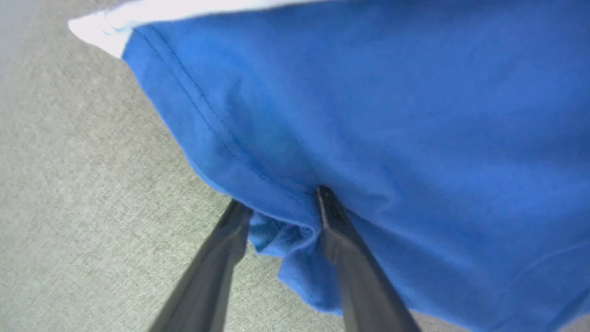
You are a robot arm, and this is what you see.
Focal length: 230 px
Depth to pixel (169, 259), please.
4.7in.

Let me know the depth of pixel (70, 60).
4.0in.

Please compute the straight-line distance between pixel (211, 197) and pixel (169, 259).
1.8in.

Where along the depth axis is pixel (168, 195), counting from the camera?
4.4in.

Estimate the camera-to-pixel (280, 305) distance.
4.5in.

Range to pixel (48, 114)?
4.4in.

